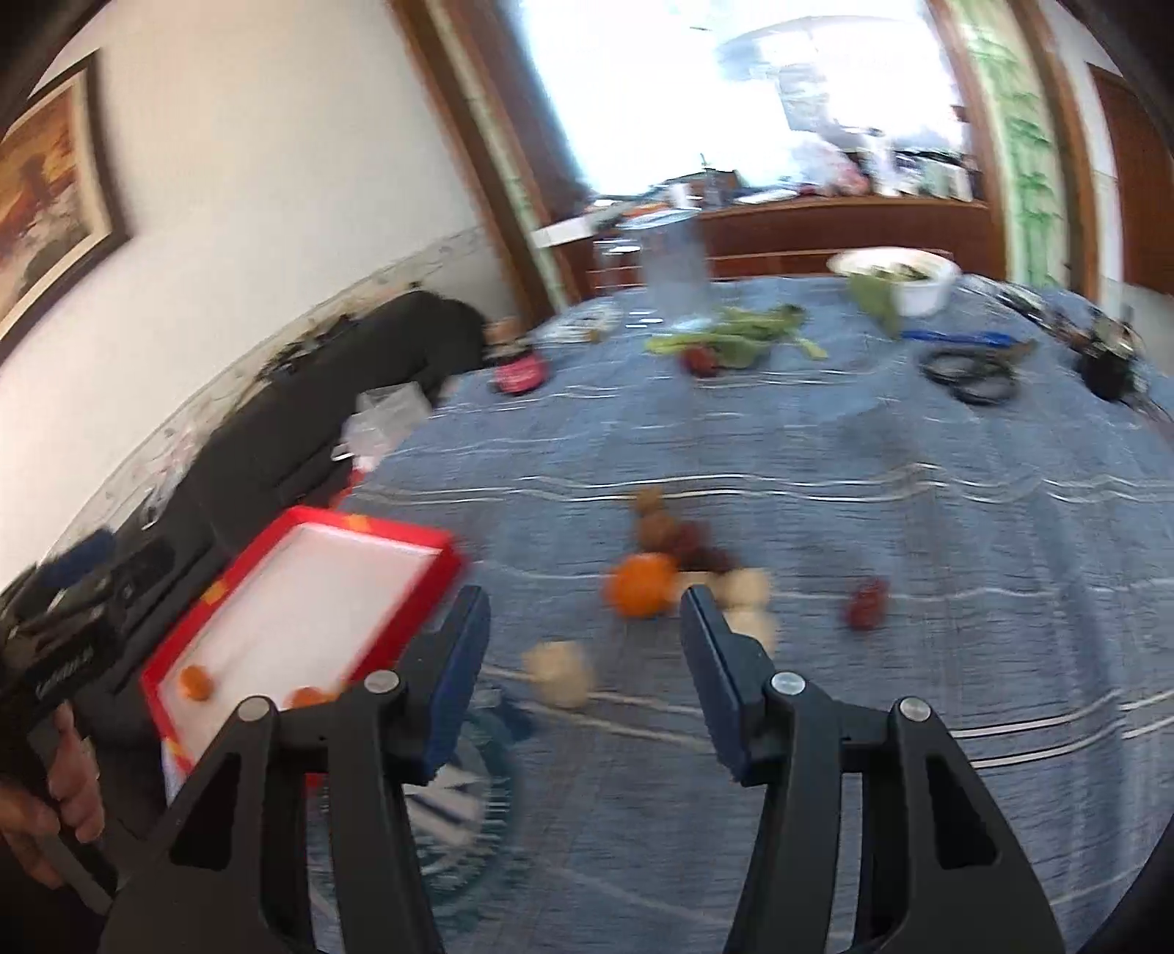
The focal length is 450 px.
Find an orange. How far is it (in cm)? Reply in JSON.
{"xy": [637, 588], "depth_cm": 20.9}
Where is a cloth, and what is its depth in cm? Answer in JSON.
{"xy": [532, 829], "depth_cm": 14.8}
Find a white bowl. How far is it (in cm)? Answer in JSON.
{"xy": [915, 299], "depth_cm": 33.8}
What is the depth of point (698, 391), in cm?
38.0
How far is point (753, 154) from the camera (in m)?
0.846
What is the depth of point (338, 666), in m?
0.252
